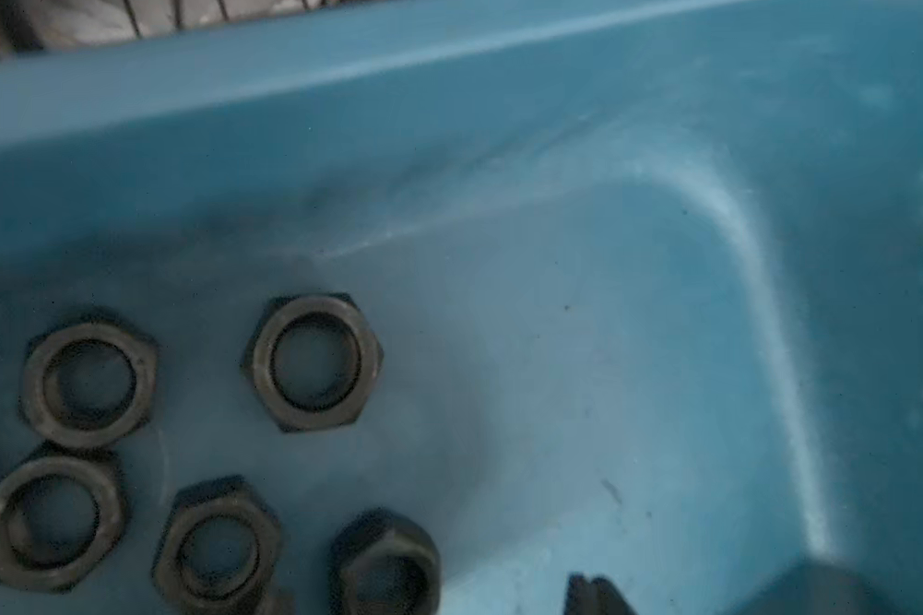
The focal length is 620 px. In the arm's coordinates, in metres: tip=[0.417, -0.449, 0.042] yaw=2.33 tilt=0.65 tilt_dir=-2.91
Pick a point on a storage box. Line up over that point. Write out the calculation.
Storage box: pixel (904, 222)
Going straight down, the gripper lands at: (401, 565)
Gap right in the picture ≈ 0.080 m
Gap up in the picture ≈ 0.055 m
Picture right, in the arm's axes = (cos(yaw), sin(yaw)) = (cos(2.33), sin(2.33)) = (-0.688, 0.725)
Picture up, in the arm's axes = (-sin(yaw), cos(yaw)) = (-0.725, -0.688)
Move = gap right × picture right + gap up × picture up = 0.080 × (-0.688, 0.725) + 0.055 × (-0.725, -0.688) = (-0.095, 0.020) m
Target = tip + move = (0.417, -0.449) + (-0.095, 0.020) = (0.322, -0.429) m
Length of the move = √((-0.095)² + 0.020²) = 0.097 m
Lined up already (within 0.02 m)? 0.097 ≥ 0.02, so no
